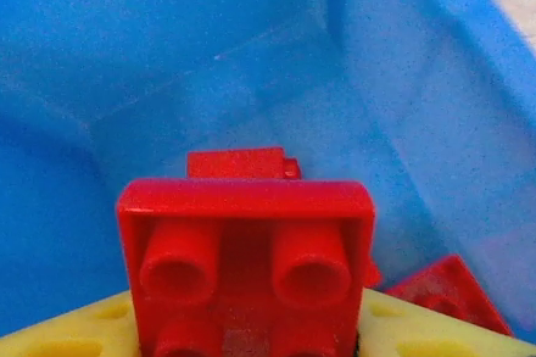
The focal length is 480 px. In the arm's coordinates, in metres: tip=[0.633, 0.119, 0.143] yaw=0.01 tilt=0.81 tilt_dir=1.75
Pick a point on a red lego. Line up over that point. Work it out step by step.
Red lego: at (247, 269)
Spot straight below the gripper: (248, 311)
Offset right in the image ≈ 0.005 m
Offset up in the image ≈ 0.007 m
Image right, in the arm's axes = (cos(yaw), sin(yaw)) = (cos(0.01), sin(0.01)) = (1.000, 0.010)
Image up, in the arm's axes = (-sin(yaw), cos(yaw)) = (-0.010, 1.000)
Move = offset right * image right + offset up * image up = 0.005 * (1.000, 0.010) + 0.007 * (-0.010, 1.000) = (0.005, 0.007) m
Goal = tip + move = (0.633, 0.119) + (0.005, 0.007) = (0.638, 0.126) m
Distance to move = sqrt(0.005^2 + 0.007^2) = 0.009 m
Lined up before moving (within 0.02 m)? 0.009 < 0.02, so yes
